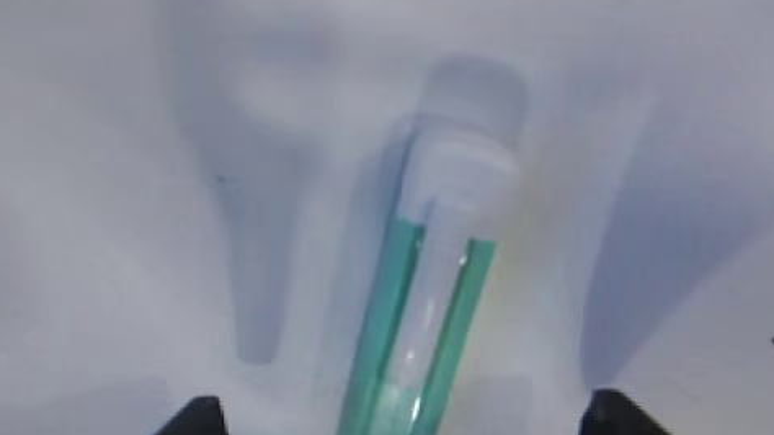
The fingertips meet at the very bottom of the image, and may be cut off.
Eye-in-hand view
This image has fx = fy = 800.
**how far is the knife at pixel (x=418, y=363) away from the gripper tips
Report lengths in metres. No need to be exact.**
It measures 0.01 m.

